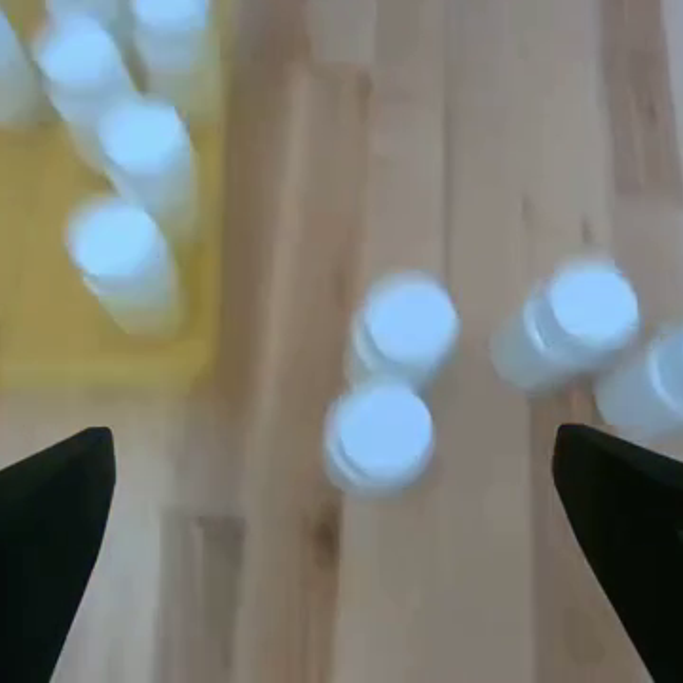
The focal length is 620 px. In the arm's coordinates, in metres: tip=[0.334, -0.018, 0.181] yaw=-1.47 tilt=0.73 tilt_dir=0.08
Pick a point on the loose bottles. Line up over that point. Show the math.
Loose bottles: pixel (380, 435)
Going straight down, the gripper lands at: (299, 541)
Error right in the picture ~ 0.027 m
Error up in the picture ~ 0.031 m
Picture right, in the arm's axes = (cos(yaw), sin(yaw)) = (cos(-1.47), sin(-1.47)) = (0.101, -0.995)
Picture up, in the arm's axes = (-sin(yaw), cos(yaw)) = (0.995, 0.101)
Move = error right * picture right + error up * picture up = 0.027 * (0.101, -0.995) + 0.031 * (0.995, 0.101) = (0.034, -0.024) m
New position = tip + move = (0.334, -0.018) + (0.034, -0.024) = (0.368, -0.042) m
Distance to move = sqrt(0.034**2 + (-0.024)**2) = 0.042 m
Lined up to begin with (within 0.02 m)? 0.042 >= 0.02, so no
